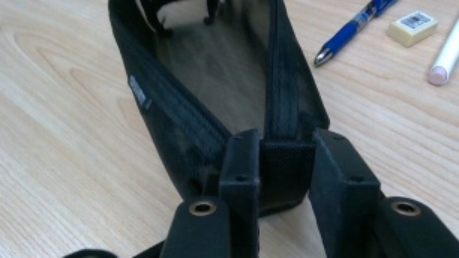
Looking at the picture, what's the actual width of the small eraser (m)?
0.022 meters
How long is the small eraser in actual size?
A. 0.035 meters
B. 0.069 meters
A.
